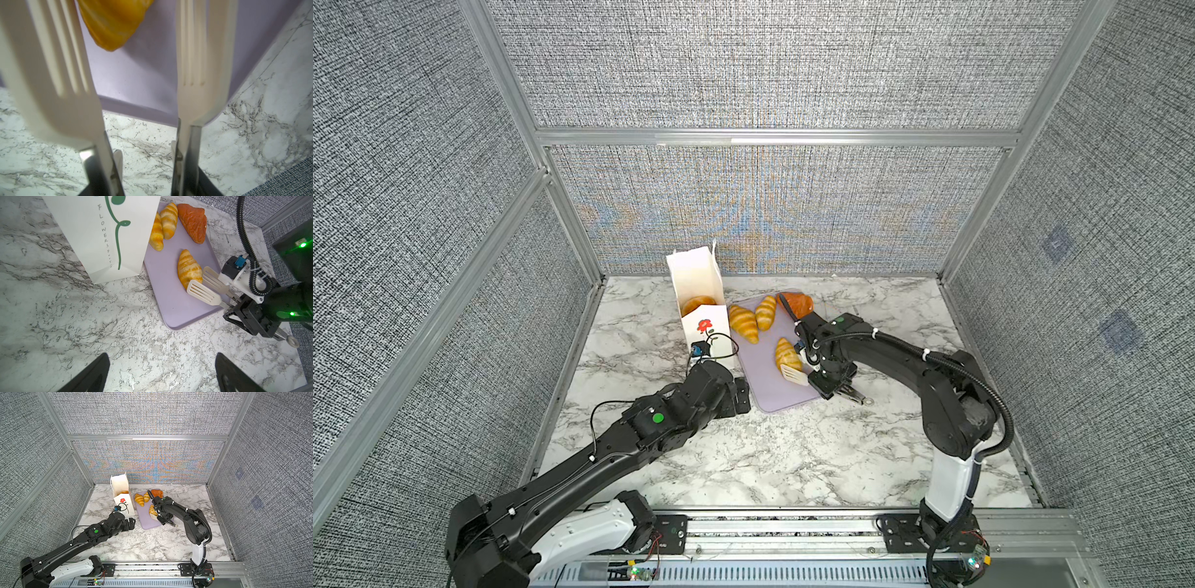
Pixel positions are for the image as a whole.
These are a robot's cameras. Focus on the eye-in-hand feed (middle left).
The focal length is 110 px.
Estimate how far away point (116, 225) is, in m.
0.142
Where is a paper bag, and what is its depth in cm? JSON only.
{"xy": [85, 229], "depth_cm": 12.9}
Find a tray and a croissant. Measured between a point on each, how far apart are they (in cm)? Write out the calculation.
Tray: pixel (178, 313), depth ≈ 30.4 cm
Croissant: pixel (188, 267), depth ≈ 30.5 cm
Gap across the image ≈ 12.2 cm
Depth gap = 30.5 − 30.4 = 0.1 cm
Total distance = √(gap across the image² + depth gap²) = √(12.2² + 0.1²) = 12.2 cm
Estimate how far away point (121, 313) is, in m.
0.256
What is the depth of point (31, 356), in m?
0.190
